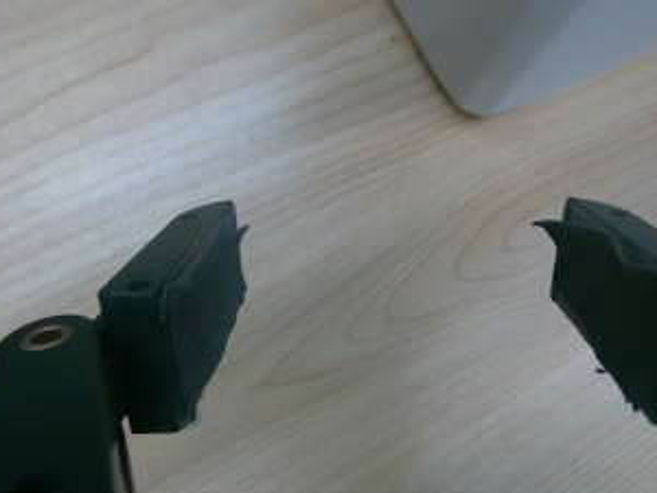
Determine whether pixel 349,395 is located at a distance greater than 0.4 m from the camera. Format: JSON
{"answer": false}
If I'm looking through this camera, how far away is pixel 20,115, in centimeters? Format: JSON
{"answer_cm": 17.6}
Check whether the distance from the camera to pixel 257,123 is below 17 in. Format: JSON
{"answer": true}
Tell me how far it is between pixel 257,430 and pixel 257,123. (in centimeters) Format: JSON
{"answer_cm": 10.8}
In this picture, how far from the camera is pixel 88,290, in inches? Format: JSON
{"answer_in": 6.4}
